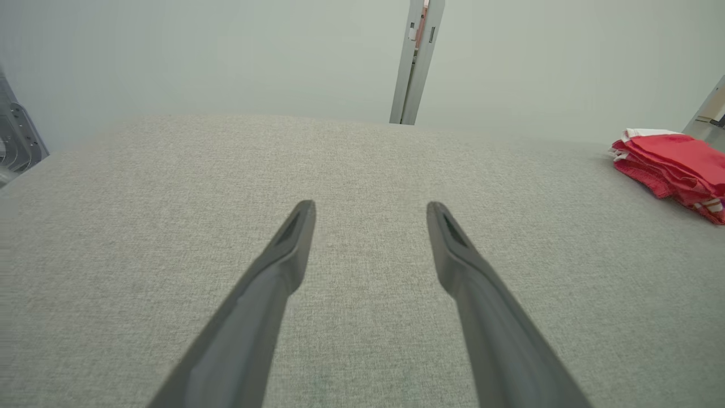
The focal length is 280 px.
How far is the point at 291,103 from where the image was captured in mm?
732

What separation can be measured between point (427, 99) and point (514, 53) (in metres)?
0.246

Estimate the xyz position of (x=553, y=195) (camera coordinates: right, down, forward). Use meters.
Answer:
(0.229, 0.002, 0.327)

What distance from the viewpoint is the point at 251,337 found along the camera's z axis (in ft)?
0.197

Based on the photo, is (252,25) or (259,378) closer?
(259,378)

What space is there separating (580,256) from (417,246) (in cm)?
15.8

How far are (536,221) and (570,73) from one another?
716 millimetres

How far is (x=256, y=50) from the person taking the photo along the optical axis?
65.0 cm

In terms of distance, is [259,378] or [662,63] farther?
[662,63]

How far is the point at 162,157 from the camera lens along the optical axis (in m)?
0.303

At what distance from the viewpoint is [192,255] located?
0.204 metres

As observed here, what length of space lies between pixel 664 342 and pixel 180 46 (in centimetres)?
91.3

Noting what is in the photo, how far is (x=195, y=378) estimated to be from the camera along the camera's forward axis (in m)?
0.050

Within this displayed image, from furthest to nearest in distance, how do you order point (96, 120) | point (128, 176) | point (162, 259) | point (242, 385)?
point (96, 120) → point (128, 176) → point (162, 259) → point (242, 385)

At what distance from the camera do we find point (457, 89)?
755mm

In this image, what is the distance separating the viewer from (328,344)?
6.73 inches

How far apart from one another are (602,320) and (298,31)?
723 mm

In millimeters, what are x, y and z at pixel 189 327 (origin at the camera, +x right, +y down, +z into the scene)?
(-107, 83, 166)

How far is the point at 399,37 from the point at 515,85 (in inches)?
14.10

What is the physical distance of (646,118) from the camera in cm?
86.0

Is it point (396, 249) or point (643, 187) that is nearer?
point (396, 249)

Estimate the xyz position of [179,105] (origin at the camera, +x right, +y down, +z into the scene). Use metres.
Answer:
(-0.476, -0.231, 0.706)

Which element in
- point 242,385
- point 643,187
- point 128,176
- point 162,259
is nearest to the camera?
point 242,385
